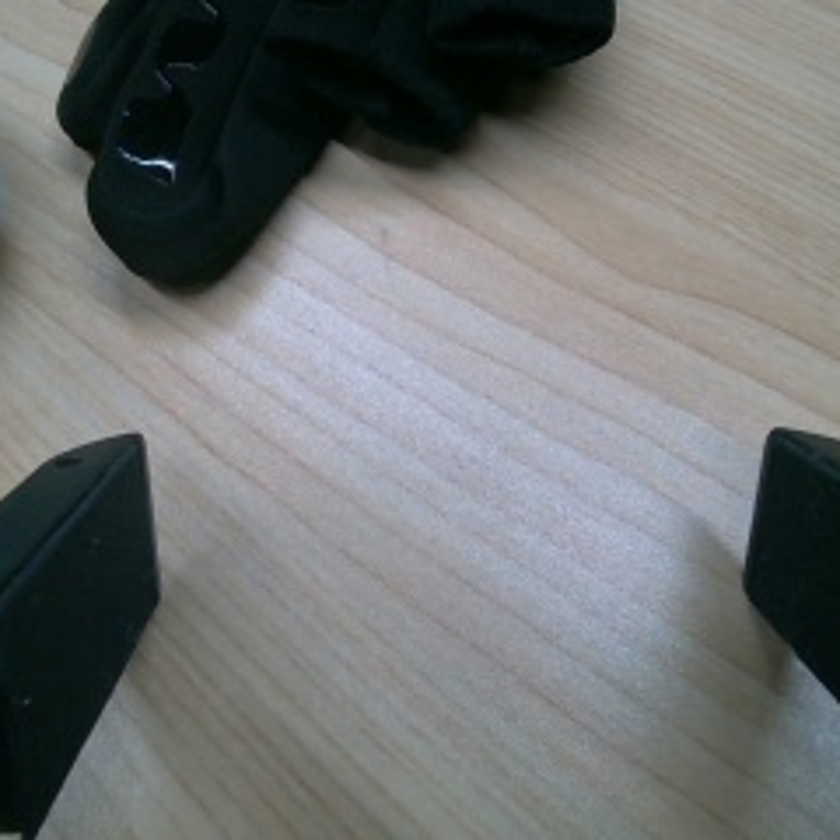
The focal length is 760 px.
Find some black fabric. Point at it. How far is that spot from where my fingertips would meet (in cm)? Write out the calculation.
Where the fingertips would meet: at (443, 463), depth ≈ 11.2 cm
Black fabric: at (222, 131), depth ≈ 12.6 cm
Ahead = object depth - fingertip depth = 12.6 - 11.2 = 1.4 cm
Right of the fingertips ≈ -3.6 cm
Down from the fingertips ≈ -5.4 cm
Straight-line distance = sqrt(ahead^2 + right^2 + down^2) = sqrt(1.4^2 + (-3.6)^2 + (-5.4)^2) = 6.6 cm
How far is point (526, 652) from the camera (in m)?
0.099
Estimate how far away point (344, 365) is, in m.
0.120
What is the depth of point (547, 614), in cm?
10.2
